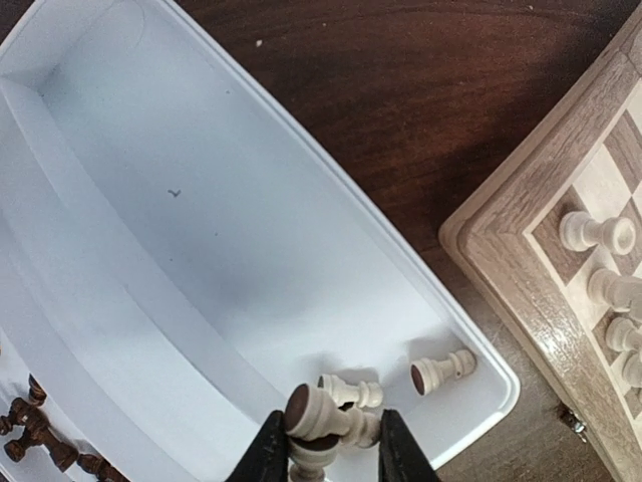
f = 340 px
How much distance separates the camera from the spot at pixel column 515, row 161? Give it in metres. 0.124 metres, roughly.
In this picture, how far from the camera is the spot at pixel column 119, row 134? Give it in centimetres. Roughly 13.0 centimetres from the viewpoint.
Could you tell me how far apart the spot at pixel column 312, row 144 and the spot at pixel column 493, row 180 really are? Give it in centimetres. Roughly 8.0 centimetres in a straight line.
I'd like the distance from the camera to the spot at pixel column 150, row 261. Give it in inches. Depth: 5.4 inches.
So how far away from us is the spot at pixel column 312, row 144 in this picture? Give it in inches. It's roughly 3.8 inches from the lens.
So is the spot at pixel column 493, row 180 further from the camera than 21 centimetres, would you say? No
